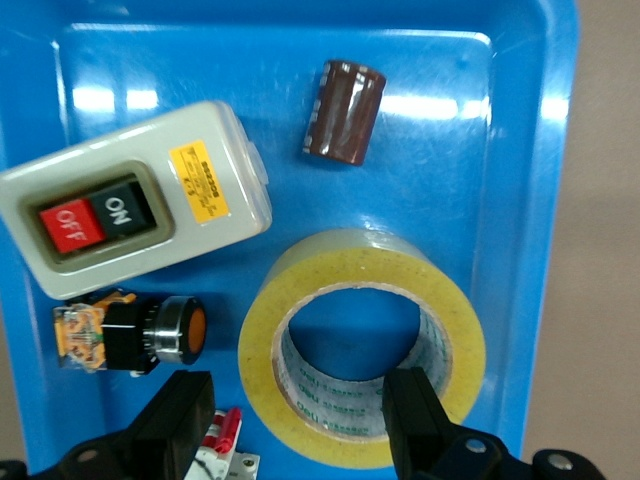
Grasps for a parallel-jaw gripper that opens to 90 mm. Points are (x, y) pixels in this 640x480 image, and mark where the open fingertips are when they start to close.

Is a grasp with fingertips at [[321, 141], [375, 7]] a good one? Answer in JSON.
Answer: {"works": false, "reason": "finger_hits_object"}

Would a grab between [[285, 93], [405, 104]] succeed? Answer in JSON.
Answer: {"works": true}

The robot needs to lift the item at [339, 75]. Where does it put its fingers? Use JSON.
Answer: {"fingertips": [[291, 103], [392, 131]]}

